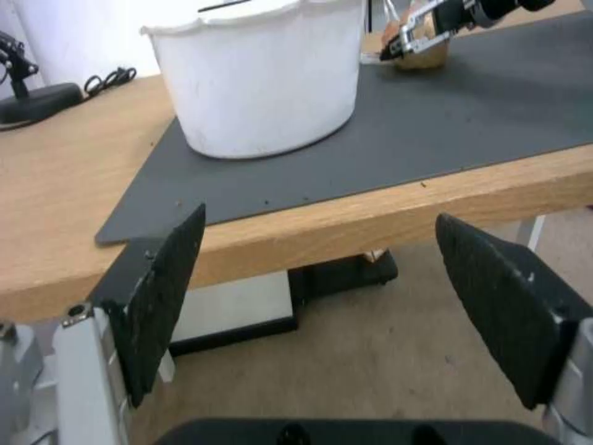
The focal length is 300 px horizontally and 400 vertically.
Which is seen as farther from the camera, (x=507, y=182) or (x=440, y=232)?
(x=507, y=182)

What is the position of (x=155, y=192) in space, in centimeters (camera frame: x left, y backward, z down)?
(11.8, -25.1, -1.9)

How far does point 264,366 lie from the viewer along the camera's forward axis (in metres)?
1.060

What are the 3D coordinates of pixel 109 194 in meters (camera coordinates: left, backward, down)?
(0.169, -0.270, -0.019)

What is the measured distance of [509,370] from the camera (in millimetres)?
84

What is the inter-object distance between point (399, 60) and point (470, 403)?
82.6cm

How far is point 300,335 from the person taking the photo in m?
1.137

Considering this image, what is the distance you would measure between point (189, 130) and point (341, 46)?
14.7 centimetres

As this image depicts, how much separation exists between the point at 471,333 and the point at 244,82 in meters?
1.103

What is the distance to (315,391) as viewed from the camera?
3.187 ft

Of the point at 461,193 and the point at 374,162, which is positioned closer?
the point at 461,193

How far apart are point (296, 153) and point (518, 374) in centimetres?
21.0

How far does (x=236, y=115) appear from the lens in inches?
9.66

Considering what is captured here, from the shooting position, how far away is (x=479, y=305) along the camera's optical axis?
96mm

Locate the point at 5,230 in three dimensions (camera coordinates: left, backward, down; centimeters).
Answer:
(24.4, -24.9, 0.5)

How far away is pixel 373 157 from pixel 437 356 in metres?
0.937

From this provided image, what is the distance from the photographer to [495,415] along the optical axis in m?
0.856

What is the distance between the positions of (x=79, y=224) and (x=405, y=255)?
51.47 inches

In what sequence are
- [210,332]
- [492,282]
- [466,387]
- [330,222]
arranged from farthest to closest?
[210,332], [466,387], [330,222], [492,282]

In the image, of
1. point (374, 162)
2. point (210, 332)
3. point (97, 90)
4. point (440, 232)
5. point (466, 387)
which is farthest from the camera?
point (210, 332)

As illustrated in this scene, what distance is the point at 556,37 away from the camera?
1.468 ft

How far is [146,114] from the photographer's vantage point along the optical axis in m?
0.463

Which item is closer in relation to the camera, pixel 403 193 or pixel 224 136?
pixel 403 193
